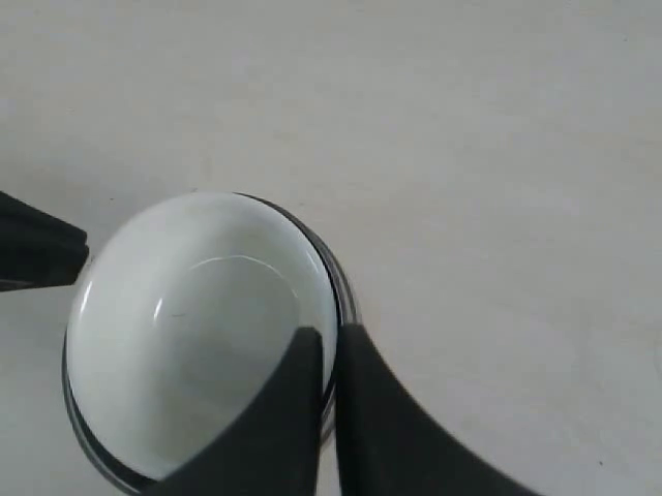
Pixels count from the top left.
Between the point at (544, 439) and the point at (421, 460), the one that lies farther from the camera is the point at (544, 439).
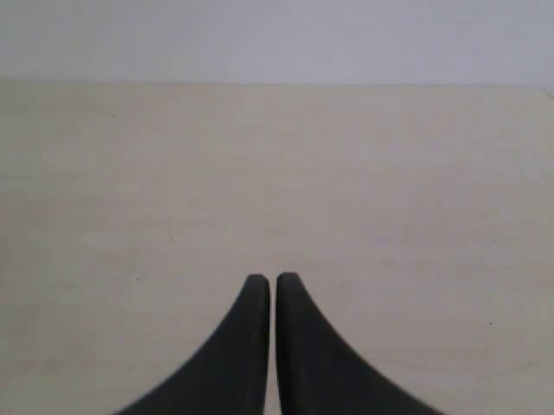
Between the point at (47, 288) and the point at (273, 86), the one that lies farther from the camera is the point at (273, 86).
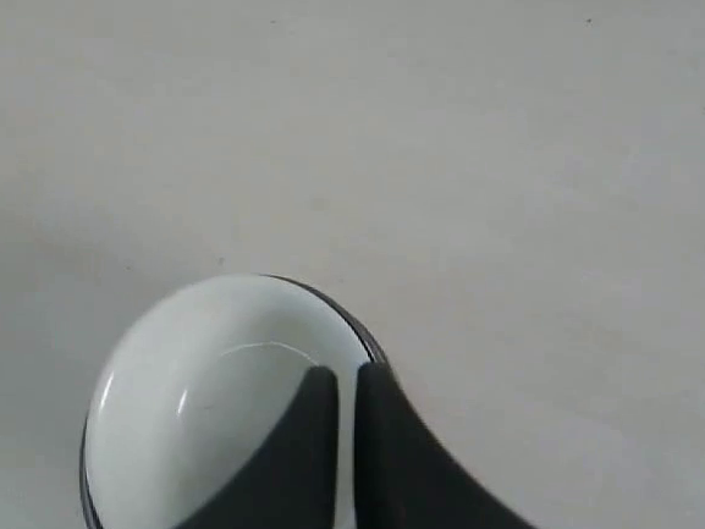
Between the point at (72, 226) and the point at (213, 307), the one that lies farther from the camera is the point at (72, 226).
